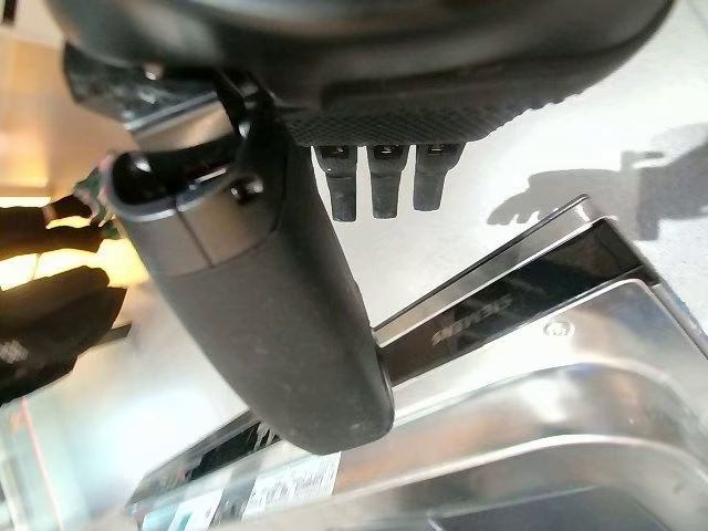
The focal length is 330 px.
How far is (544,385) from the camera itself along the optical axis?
0.150 metres

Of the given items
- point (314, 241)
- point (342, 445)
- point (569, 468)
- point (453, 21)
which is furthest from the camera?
point (569, 468)

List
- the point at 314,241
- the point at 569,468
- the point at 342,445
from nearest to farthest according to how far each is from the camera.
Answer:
the point at 314,241 < the point at 342,445 < the point at 569,468

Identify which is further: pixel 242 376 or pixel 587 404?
pixel 587 404

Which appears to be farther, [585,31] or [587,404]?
[587,404]

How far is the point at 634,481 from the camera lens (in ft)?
0.407

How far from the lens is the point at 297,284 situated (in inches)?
2.44

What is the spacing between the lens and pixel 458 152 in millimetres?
122

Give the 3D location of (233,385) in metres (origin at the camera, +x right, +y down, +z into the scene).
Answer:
(-0.027, 0.025, 0.077)

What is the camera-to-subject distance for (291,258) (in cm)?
5.9

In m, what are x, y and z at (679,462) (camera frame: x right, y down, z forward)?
(0.121, 0.069, 0.122)

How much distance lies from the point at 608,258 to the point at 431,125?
0.339ft

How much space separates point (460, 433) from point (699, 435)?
90 mm

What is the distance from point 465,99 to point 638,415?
5.79 inches

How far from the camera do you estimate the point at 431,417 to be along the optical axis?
0.576ft

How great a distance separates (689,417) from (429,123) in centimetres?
15.2

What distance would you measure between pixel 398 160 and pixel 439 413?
0.416 feet

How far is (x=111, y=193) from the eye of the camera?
0.177ft

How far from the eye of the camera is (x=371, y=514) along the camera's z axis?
0.199m

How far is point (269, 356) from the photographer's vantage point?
0.230 ft

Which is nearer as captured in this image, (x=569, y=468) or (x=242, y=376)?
(x=242, y=376)

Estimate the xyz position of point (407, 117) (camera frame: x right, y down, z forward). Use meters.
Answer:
(0.010, -0.029, 0.062)
